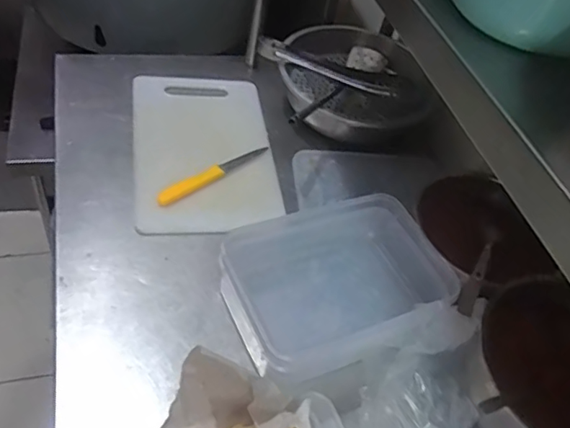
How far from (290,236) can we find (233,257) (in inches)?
3.09

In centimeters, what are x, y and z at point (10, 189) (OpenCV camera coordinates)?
(-79.2, -7.1, 160.4)

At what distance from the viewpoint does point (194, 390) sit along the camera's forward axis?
0.548 meters

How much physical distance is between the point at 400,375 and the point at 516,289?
15.2cm

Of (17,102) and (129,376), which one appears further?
(17,102)

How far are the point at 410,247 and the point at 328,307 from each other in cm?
12.3

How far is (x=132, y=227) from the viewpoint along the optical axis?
70.1 cm

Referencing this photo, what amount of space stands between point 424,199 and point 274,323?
0.253 m

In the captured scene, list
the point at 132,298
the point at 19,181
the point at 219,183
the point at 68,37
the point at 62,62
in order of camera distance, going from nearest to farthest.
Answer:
1. the point at 132,298
2. the point at 219,183
3. the point at 62,62
4. the point at 68,37
5. the point at 19,181

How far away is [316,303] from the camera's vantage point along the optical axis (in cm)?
64.5

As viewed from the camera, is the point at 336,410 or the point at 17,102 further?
the point at 17,102

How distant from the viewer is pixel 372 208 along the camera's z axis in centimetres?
68.9

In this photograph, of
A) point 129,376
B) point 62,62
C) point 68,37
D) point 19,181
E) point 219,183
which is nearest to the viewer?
point 129,376

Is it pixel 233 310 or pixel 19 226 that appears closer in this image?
pixel 233 310

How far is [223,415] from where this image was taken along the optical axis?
556mm

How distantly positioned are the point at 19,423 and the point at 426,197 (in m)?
1.093

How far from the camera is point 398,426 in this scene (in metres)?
0.565

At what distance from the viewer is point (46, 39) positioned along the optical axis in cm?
118.2

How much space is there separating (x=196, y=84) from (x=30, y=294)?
1.003 m

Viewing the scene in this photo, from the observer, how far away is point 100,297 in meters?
0.631

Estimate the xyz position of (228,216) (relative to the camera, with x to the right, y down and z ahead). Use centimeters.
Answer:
(-7.5, 0.3, 73.2)

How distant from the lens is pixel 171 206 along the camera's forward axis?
718 millimetres

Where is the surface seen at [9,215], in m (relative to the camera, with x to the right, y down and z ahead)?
(-0.816, 0.004, 1.643)
